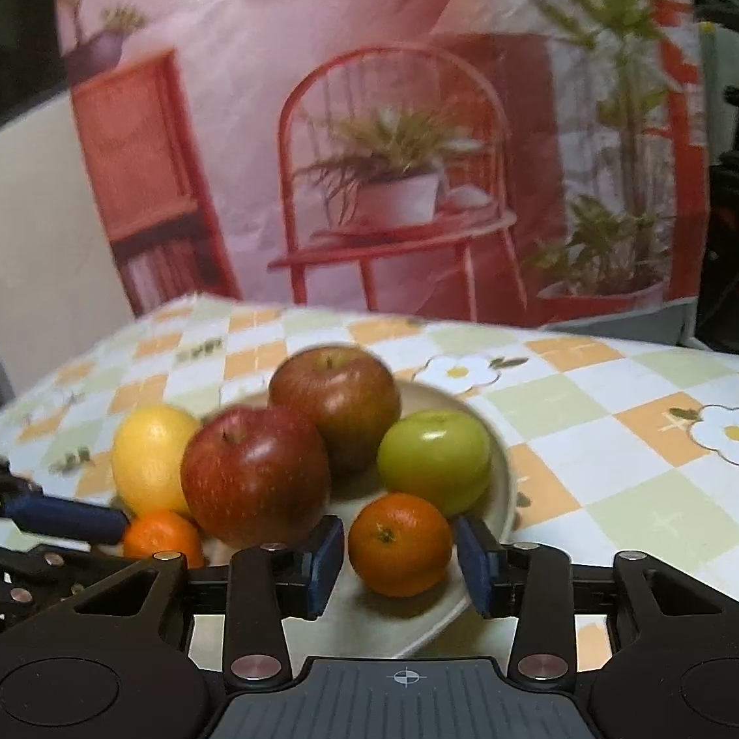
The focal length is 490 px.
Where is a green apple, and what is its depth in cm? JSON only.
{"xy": [435, 453], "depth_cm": 18.5}
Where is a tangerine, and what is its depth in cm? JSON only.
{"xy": [399, 541], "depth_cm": 16.0}
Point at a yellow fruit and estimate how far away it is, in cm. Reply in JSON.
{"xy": [149, 442], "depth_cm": 20.1}
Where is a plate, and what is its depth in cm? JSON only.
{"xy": [363, 623], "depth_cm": 16.5}
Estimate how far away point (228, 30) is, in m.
0.571
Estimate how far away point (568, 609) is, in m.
0.071
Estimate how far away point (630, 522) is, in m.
0.187
